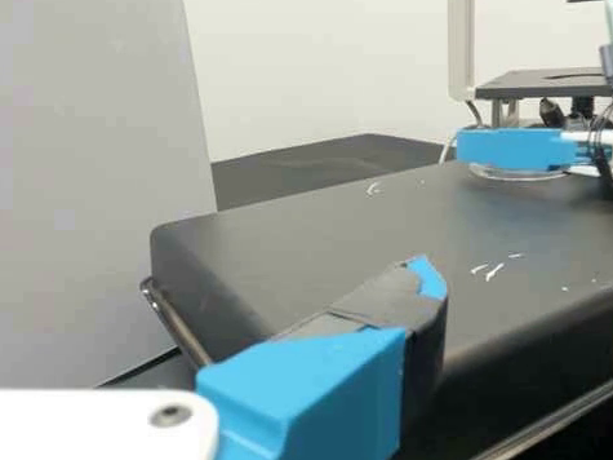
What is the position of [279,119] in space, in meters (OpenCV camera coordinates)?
(-0.063, -0.258, 1.341)

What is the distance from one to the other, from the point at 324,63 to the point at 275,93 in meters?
0.152

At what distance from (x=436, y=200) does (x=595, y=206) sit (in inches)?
4.19

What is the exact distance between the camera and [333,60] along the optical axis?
1380 mm

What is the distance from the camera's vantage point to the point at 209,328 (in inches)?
13.17

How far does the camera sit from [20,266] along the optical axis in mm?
413

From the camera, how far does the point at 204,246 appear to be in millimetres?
385

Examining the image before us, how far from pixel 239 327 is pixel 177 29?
0.262 m

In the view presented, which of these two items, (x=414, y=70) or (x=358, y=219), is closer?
(x=358, y=219)

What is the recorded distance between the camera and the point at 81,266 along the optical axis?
43.8 cm

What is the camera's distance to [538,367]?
244 millimetres

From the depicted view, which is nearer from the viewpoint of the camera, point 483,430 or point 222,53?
point 483,430

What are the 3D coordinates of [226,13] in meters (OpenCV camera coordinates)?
(-0.167, -0.454, 1.212)

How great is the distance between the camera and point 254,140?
51.90 inches

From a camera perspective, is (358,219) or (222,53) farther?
(222,53)

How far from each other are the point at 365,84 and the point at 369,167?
414 mm

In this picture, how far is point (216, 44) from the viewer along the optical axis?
47.85 inches
